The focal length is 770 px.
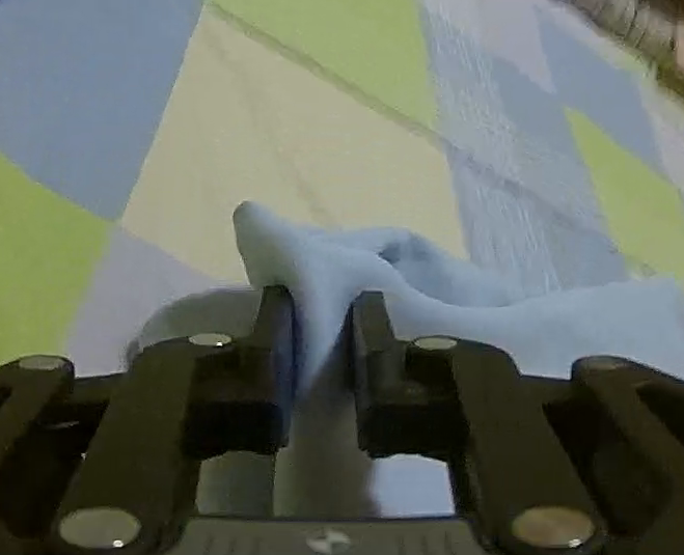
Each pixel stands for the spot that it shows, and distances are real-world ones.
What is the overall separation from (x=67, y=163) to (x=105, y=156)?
0.054 ft

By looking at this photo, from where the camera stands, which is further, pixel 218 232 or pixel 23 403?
pixel 218 232

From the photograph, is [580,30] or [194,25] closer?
[194,25]

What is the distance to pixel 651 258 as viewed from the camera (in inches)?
19.63

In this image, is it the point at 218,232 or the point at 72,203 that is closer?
the point at 72,203

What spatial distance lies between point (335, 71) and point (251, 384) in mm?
304

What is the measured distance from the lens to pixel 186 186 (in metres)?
0.253

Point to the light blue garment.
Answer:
[405,277]

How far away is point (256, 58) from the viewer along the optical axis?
0.338m

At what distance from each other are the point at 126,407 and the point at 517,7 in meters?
0.651

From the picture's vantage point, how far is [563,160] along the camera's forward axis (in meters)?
0.505

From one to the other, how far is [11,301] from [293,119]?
17.2 centimetres

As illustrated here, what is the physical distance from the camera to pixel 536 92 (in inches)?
21.95

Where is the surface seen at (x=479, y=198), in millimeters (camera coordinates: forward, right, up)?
(388, 70, 39)

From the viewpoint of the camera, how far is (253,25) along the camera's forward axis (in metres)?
0.359

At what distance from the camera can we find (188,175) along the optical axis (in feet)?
0.843

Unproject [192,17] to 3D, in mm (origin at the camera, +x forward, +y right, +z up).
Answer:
(326, -67, 115)

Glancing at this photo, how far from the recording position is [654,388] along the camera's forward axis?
9.2cm
